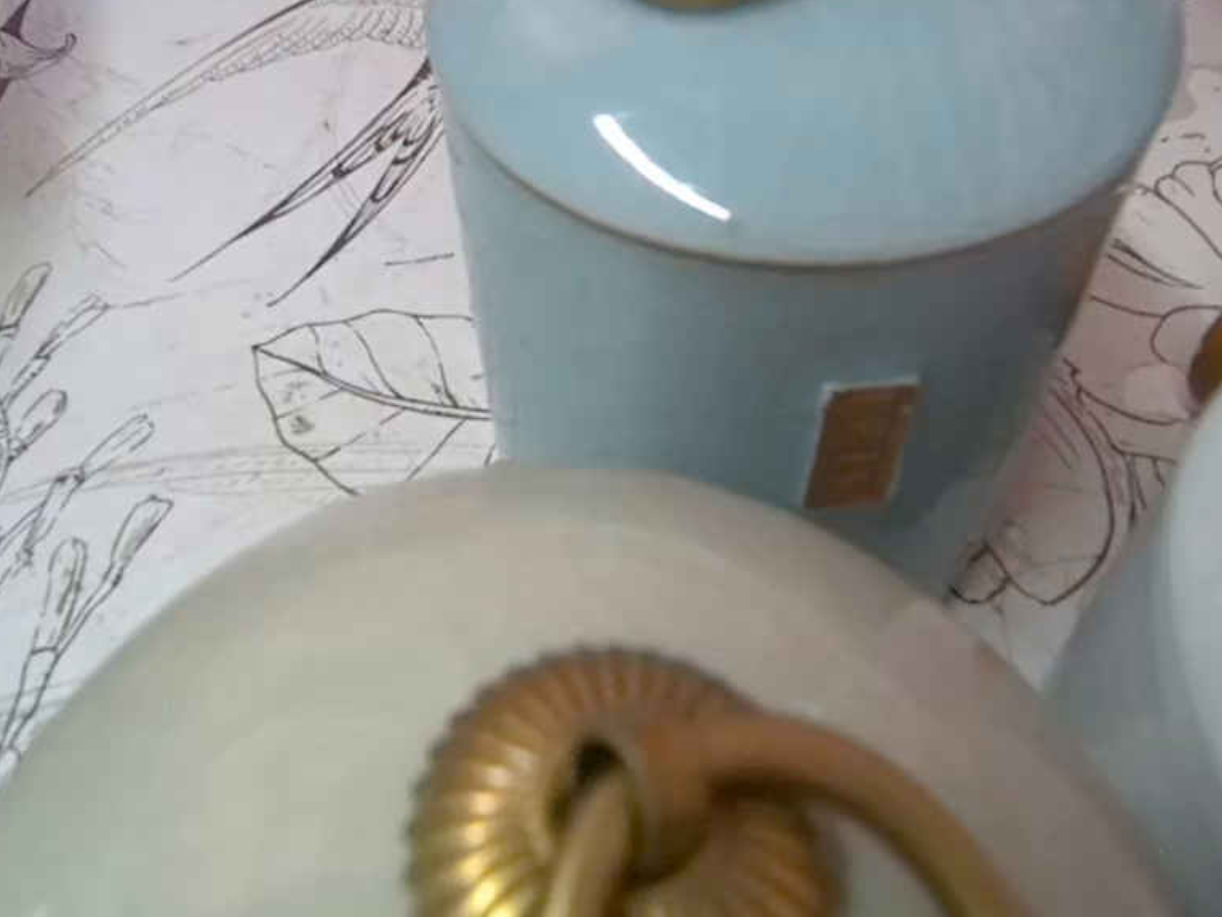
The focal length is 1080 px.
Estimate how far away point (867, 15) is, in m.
0.100
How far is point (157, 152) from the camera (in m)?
0.244
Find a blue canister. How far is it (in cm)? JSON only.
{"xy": [811, 31], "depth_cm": 10.0}
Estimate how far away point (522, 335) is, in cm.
12.6
